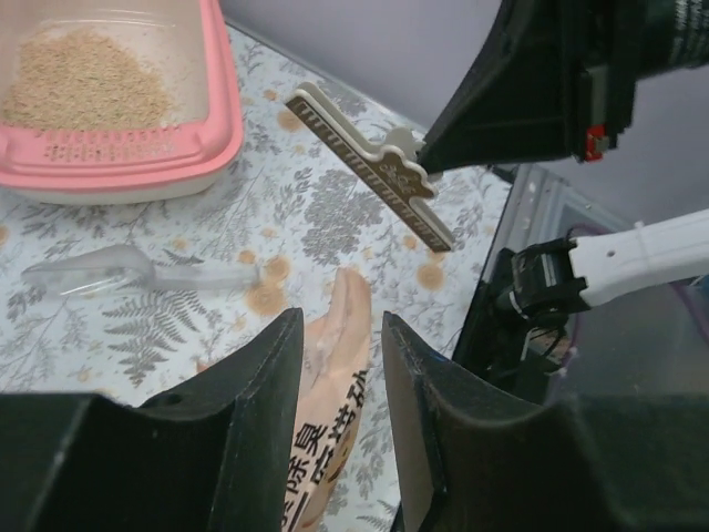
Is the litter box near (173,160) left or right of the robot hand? In this image, the litter box near (173,160) sits on the gripper's left.
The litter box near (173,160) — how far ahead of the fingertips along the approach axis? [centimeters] The approach depth from the fingertips to the litter box near (173,160) is about 29.8 centimeters.
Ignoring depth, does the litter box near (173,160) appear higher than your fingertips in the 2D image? Yes.
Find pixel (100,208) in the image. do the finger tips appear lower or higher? The finger tips are lower in the image.
